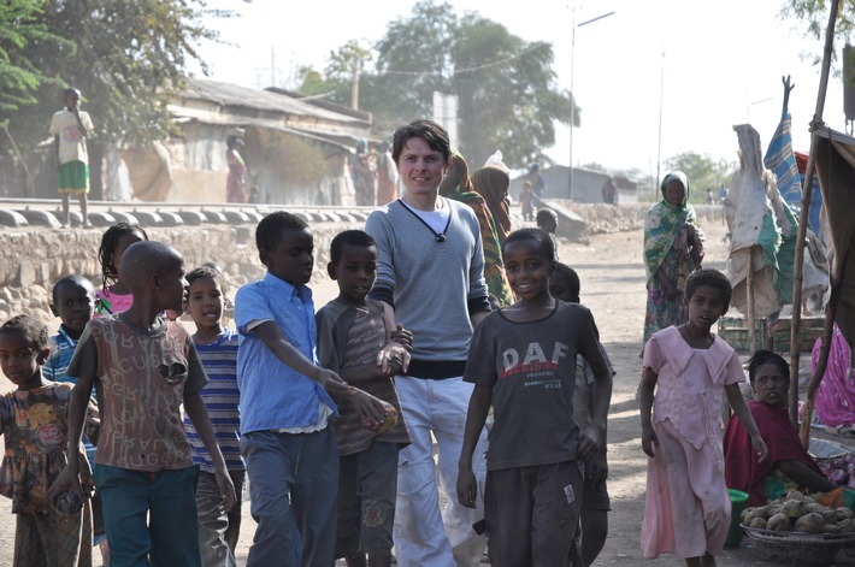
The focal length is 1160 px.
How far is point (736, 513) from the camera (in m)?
6.156
